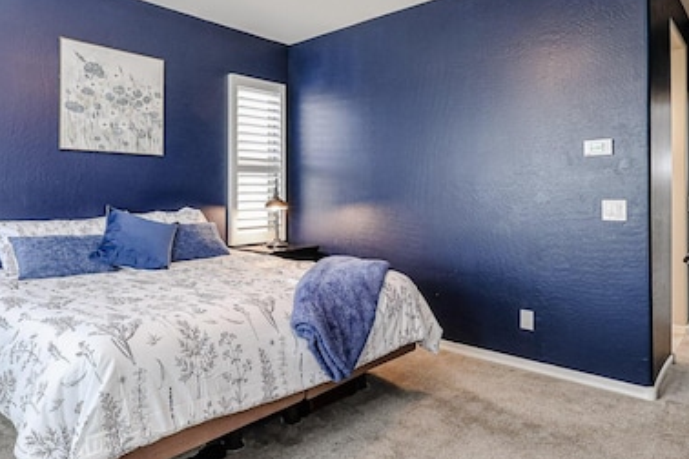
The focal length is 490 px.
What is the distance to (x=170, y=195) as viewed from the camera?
413 centimetres

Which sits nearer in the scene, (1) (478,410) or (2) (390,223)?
(1) (478,410)

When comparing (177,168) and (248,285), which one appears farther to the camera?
(177,168)

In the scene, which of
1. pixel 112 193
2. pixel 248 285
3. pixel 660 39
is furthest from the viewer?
pixel 112 193

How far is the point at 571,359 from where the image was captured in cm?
334

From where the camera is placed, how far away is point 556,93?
3313 mm

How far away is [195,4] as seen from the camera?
3.91 meters

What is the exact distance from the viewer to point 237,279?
2803 mm

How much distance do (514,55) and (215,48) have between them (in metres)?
2.59

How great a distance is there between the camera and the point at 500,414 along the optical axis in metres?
2.78

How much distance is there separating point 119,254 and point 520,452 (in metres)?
2.60

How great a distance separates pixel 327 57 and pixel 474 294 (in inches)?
103

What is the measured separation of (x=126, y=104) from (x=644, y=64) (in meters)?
3.60

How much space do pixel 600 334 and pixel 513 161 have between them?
126cm

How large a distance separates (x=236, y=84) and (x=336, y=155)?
117cm

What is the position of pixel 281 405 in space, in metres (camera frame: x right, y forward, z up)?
(-0.30, 2.29, -0.81)

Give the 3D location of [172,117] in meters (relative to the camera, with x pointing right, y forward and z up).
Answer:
(-1.49, 4.08, 0.97)

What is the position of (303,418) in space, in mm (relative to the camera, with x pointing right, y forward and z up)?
(-230, 2669, -1004)

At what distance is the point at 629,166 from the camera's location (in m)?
3.03

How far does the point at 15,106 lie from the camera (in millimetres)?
3152

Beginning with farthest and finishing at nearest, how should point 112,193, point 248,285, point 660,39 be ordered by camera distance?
point 112,193, point 660,39, point 248,285

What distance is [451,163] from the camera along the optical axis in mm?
3871

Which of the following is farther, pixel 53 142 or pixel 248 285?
pixel 53 142
